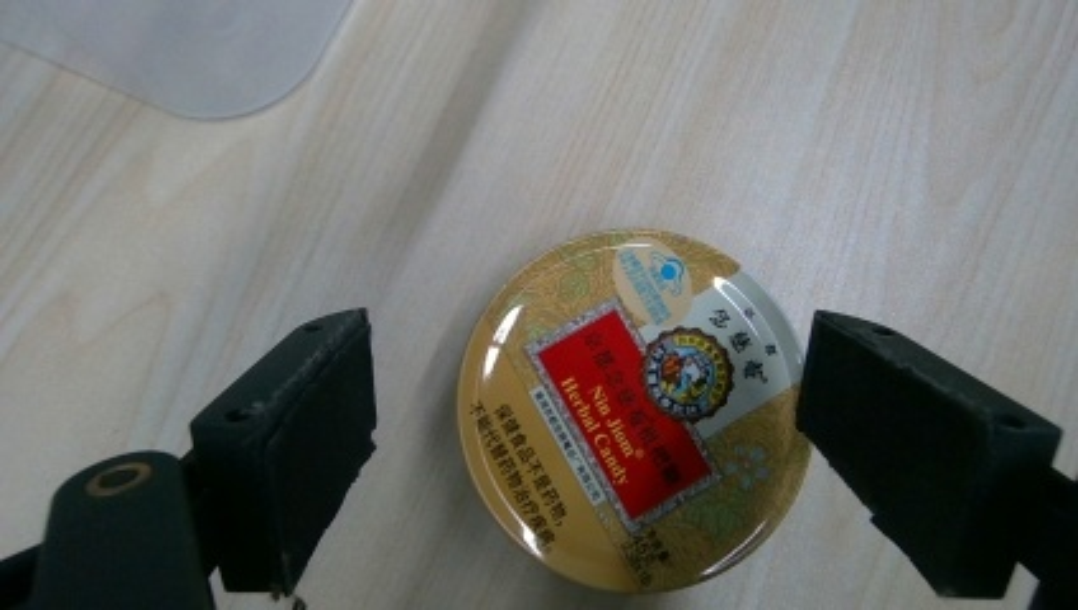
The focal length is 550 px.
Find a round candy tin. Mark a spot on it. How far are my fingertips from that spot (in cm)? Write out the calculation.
Where the fingertips would meet: at (586, 342), depth ≈ 11.4 cm
Round candy tin: at (639, 451), depth ≈ 10.7 cm
Ahead = object depth − fingertip depth = 10.7 − 11.4 = -0.7 cm
Right of the fingertips ≈ 1.0 cm
Down from the fingertips ≈ 2.1 cm
Distance = √(ahead² + right² + down²) = √((-0.7)² + 1.0² + 2.1²) = 2.4 cm
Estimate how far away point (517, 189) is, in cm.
13.9
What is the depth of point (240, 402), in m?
0.067
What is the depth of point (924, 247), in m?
0.140
